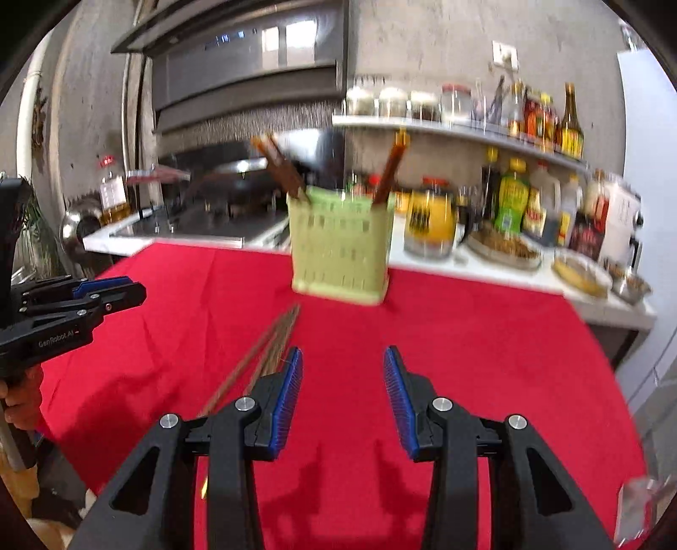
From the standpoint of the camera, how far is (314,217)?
1.059ft

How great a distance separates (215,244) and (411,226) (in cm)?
43.1

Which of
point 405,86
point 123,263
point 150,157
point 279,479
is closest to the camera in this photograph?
point 279,479

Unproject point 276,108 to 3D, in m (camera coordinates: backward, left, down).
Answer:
(-0.734, 0.228, -0.632)

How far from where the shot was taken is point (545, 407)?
7.64 inches

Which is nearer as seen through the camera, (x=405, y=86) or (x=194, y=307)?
(x=194, y=307)

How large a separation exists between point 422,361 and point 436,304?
11.7cm

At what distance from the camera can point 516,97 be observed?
1.520 ft

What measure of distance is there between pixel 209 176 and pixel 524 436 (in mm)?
692

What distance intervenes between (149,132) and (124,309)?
52.91 inches

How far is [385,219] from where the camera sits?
1.012ft

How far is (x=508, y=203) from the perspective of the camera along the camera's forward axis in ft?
2.128

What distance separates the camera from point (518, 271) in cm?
46.8

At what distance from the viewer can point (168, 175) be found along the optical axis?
508 millimetres

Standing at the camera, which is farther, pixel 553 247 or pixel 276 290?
pixel 553 247

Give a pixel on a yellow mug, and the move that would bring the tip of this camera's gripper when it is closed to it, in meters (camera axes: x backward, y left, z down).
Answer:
(430,220), offset (-0.318, -0.161, -0.163)

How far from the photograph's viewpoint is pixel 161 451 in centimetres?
4.9

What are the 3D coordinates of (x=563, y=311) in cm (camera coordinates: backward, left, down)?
(-33.4, -39.0, 3.9)
